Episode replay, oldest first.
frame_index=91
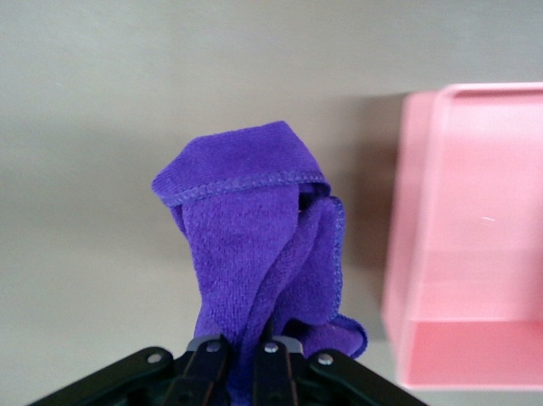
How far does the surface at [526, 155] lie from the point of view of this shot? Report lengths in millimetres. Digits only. 365
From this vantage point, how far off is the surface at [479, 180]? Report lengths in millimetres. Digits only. 376
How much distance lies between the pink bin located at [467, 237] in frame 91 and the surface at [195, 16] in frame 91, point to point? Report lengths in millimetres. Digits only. 397
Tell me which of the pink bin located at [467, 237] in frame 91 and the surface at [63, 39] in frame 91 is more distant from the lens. pink bin located at [467, 237] in frame 91
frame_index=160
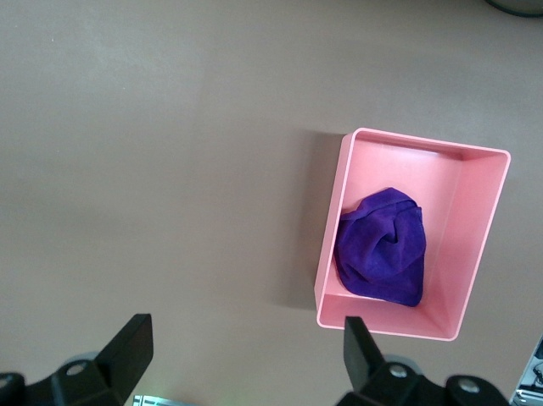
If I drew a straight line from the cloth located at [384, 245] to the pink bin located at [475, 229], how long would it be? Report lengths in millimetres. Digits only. 148
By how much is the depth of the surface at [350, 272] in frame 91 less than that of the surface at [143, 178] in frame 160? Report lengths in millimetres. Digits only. 147
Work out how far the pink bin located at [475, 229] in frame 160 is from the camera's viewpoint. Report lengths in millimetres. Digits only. 536
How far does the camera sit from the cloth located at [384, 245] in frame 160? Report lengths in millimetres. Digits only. 565
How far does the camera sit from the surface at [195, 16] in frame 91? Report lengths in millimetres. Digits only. 325
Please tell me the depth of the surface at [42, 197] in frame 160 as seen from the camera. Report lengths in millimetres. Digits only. 577
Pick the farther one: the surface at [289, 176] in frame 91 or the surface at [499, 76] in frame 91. surface at [499, 76] in frame 91
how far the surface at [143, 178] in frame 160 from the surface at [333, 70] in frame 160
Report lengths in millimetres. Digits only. 376
